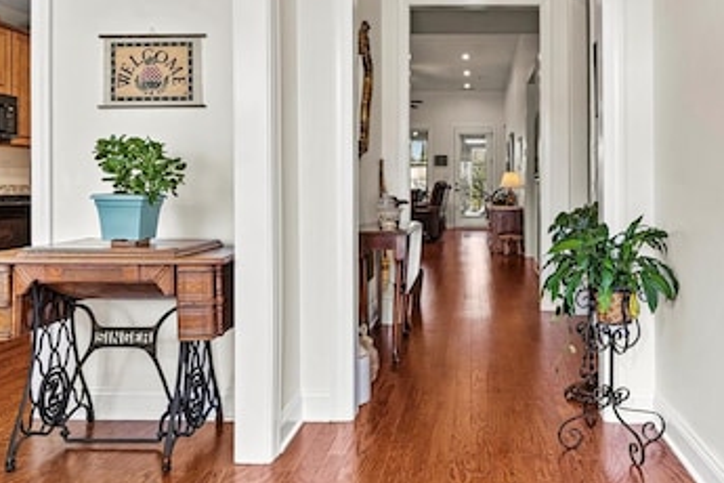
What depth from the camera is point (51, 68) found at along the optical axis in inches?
121

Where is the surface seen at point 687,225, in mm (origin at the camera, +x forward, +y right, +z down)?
(2206, 1148, -51)

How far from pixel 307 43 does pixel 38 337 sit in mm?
1567

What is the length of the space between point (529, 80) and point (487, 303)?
4.13 m

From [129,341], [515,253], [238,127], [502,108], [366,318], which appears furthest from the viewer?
[502,108]

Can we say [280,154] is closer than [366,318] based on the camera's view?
Yes

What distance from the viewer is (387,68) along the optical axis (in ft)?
17.0

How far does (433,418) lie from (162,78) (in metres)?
1.83

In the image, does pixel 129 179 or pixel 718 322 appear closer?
pixel 718 322

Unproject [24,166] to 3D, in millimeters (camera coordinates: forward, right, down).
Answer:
(6901, -3097, -737)

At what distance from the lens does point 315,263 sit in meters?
2.88

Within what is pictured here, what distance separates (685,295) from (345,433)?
4.66ft

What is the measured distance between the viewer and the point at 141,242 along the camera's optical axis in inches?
102

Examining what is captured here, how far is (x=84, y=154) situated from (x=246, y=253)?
1.07 m

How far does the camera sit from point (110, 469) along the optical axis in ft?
8.55

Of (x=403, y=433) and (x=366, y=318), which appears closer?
(x=403, y=433)

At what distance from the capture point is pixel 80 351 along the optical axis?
3.18 m

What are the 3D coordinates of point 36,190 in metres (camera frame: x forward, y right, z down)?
(3.11, -1.34, -0.23)

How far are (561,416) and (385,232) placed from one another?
4.79 ft

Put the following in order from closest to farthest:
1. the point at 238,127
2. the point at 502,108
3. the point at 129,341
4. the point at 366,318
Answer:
the point at 238,127 < the point at 129,341 < the point at 366,318 < the point at 502,108

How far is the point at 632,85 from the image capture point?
101 inches

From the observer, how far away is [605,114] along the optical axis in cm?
263

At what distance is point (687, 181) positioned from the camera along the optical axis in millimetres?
2177
